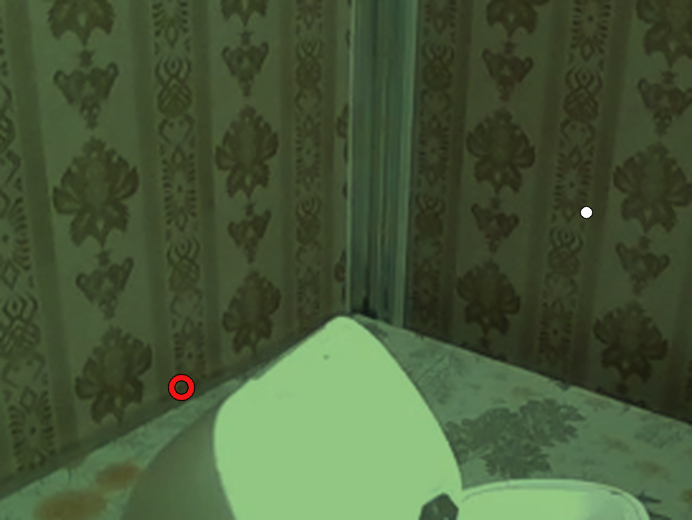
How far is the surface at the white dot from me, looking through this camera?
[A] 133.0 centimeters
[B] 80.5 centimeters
[B] 80.5 centimeters

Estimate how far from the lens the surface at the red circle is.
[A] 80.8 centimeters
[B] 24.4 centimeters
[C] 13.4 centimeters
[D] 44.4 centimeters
[A] 80.8 centimeters

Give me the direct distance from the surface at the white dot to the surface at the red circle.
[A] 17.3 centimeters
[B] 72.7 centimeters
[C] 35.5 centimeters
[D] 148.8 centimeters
[C] 35.5 centimeters

